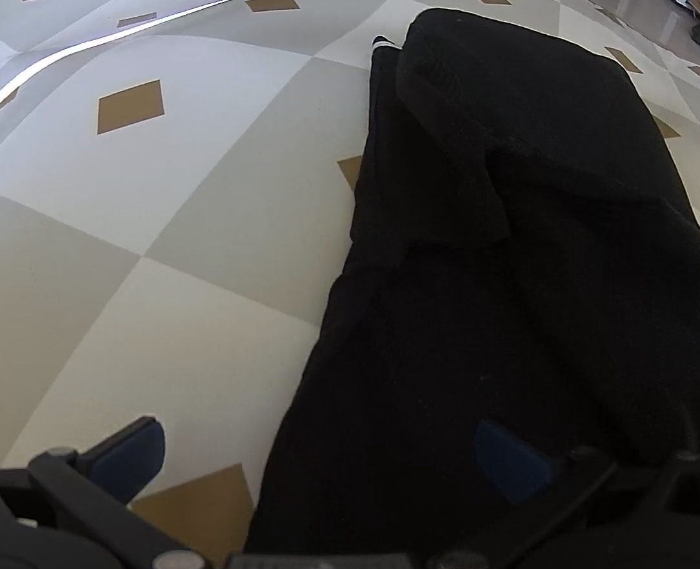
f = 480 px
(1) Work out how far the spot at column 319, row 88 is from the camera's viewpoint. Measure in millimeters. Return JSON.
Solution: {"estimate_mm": 290}
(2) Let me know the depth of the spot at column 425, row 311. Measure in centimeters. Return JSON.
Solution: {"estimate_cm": 19.1}
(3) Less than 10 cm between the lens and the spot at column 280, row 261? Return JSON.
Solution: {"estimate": false}
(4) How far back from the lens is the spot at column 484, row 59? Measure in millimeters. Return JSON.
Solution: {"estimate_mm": 260}
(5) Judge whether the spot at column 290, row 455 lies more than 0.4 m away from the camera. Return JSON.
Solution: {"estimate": false}
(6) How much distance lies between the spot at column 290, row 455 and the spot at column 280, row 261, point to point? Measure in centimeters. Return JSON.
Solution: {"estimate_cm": 9.1}
